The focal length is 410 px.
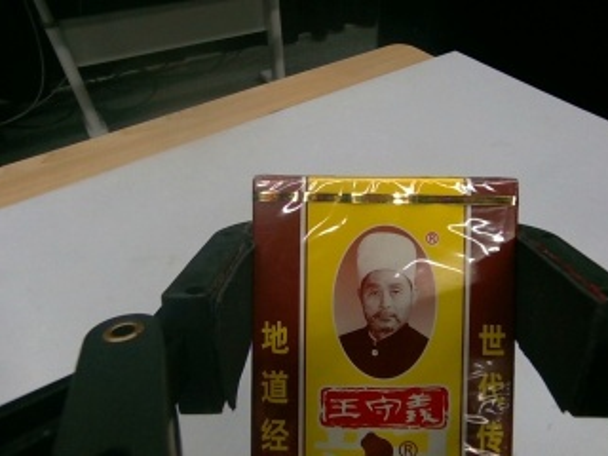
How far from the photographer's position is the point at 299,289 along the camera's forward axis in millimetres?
84

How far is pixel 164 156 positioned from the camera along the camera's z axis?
1.188 feet

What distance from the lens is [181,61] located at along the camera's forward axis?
185.6cm

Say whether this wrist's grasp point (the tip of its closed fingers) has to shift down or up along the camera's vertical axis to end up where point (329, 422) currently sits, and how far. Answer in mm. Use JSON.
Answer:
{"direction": "down", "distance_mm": 32}

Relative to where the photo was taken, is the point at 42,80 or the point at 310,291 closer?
the point at 310,291

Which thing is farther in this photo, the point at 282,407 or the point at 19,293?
the point at 19,293

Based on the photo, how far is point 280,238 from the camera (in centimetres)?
8.4

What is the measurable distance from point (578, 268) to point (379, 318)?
3.7 centimetres

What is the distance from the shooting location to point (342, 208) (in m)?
0.08

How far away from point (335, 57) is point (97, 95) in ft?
3.41

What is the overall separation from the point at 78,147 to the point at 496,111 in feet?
1.34

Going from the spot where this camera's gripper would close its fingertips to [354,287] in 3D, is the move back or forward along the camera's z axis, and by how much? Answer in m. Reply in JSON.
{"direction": "back", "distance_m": 0.030}

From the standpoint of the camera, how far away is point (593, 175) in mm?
326

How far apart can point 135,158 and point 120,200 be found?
0.239 feet

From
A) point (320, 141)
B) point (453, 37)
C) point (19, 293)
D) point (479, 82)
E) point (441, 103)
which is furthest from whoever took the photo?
point (453, 37)

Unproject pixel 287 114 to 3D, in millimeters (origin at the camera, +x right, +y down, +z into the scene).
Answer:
(-15, -110, 404)

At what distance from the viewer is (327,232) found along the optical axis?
0.08 metres

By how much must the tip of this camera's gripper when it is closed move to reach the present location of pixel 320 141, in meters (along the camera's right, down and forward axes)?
(-0.004, -0.085, 0.260)

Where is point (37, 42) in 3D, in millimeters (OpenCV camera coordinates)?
(-889, -621, 1457)

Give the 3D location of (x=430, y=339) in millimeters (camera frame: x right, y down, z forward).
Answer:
(25, 22, 80)

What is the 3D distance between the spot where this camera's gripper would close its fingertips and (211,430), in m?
0.15

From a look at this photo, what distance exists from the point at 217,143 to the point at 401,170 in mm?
163

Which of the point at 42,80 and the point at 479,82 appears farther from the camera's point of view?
the point at 42,80

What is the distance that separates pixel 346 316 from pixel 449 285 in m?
0.02

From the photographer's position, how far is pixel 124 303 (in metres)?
0.26

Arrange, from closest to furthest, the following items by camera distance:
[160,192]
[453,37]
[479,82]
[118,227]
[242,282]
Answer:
[242,282] < [118,227] < [160,192] < [479,82] < [453,37]

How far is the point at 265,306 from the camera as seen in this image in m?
0.09
